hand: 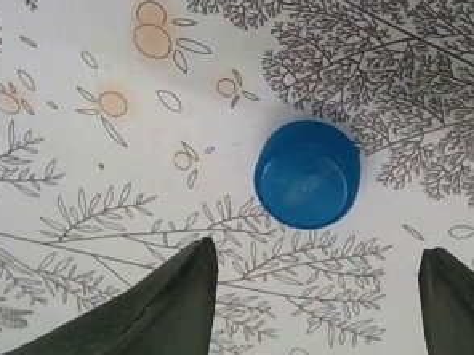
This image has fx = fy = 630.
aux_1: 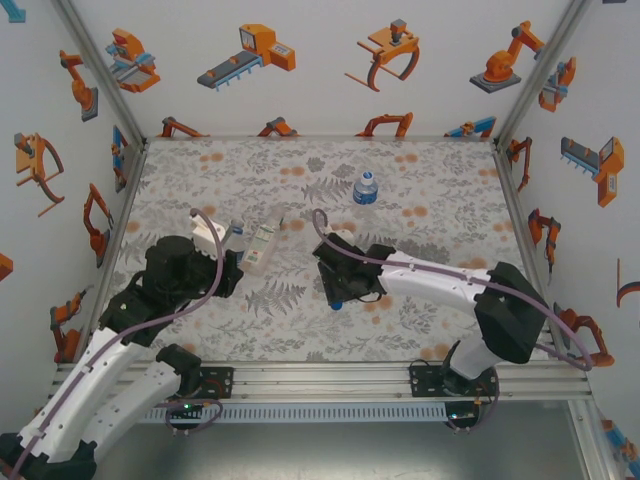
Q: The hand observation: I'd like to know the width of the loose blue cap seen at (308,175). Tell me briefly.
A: Roughly 3.1 cm.
